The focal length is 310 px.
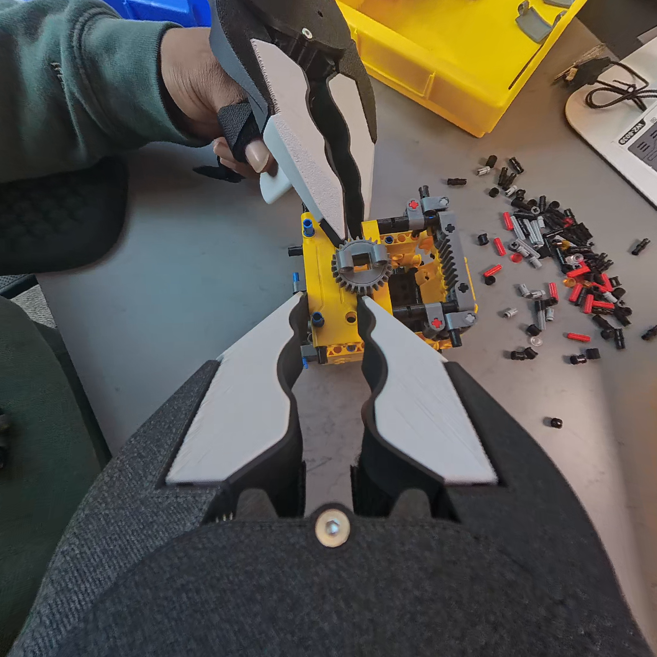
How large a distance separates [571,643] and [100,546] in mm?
72

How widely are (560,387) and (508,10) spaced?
0.379 metres

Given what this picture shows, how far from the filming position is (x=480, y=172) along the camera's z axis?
0.273m

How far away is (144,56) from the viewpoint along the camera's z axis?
0.624ft

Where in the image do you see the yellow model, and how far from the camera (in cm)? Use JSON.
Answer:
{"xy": [322, 274], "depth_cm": 15.4}

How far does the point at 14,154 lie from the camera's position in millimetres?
233

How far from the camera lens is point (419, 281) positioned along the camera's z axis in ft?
0.568

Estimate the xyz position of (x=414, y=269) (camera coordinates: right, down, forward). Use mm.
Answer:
(50, -33, 174)

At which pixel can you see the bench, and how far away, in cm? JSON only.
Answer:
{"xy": [207, 258], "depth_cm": 27.2}

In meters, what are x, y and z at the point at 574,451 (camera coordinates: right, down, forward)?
(0.185, 0.092, 0.226)

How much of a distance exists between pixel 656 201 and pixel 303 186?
321mm

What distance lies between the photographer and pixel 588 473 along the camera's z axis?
0.223 metres

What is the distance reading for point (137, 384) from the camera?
0.822 feet

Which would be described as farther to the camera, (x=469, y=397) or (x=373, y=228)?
(x=373, y=228)

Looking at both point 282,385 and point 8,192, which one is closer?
point 282,385

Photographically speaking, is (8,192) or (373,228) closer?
(373,228)

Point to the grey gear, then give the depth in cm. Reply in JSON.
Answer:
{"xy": [350, 278], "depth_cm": 14.5}

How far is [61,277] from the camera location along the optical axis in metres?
0.273

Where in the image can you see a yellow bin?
[426,40]

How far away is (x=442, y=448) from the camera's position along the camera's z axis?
6.8cm

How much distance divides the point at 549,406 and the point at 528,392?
1.8 cm
